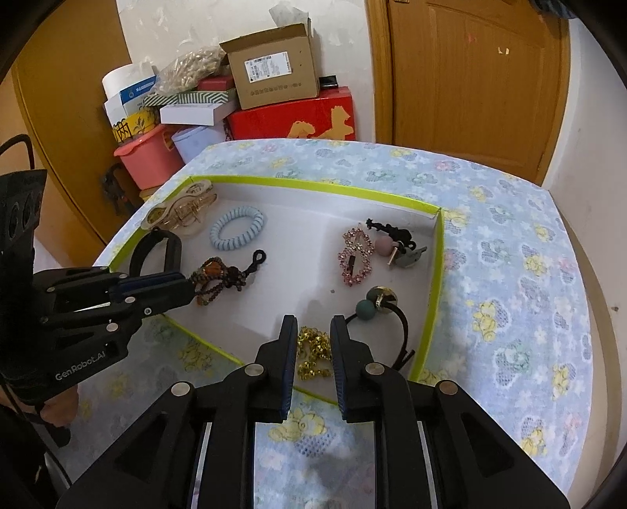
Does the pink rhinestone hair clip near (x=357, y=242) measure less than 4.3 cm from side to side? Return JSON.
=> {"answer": true}
